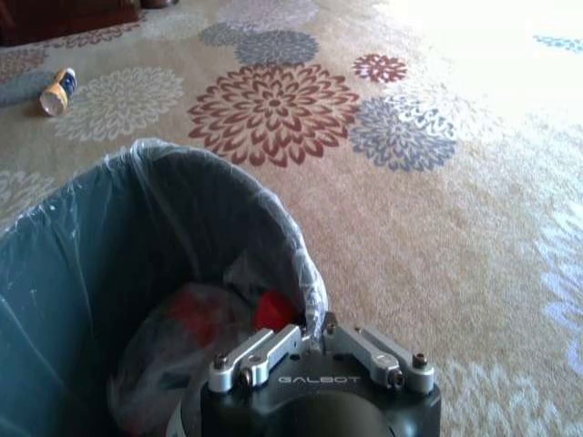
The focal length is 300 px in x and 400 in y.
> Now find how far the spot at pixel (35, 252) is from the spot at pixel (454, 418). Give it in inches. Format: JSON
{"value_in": 20.1}
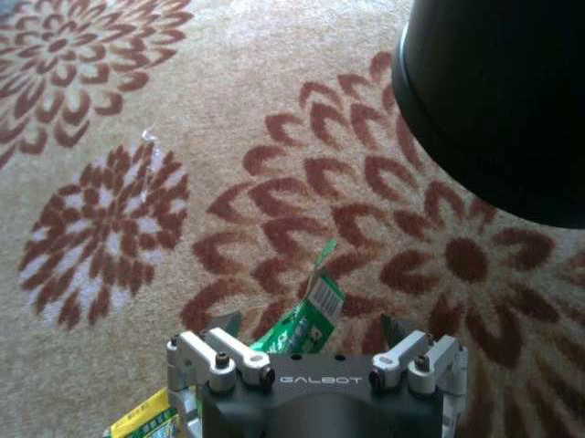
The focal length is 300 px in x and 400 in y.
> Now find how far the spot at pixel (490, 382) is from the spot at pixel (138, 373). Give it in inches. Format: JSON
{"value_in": 12.3}
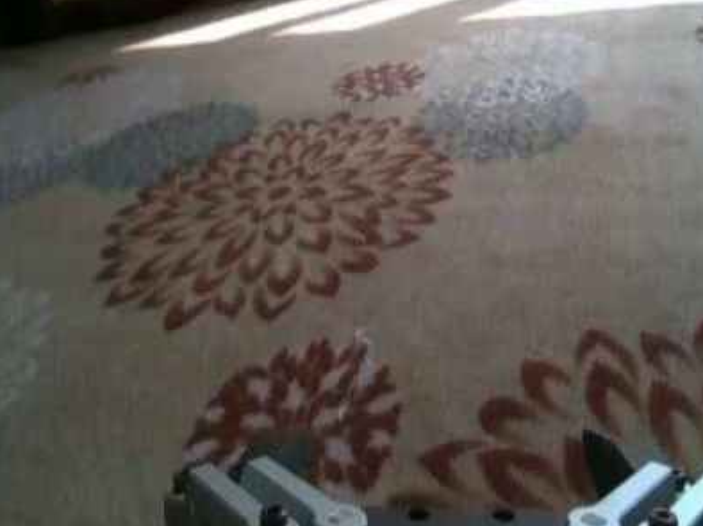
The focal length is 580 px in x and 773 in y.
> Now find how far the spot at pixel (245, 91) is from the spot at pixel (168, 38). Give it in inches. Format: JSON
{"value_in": 31.8}
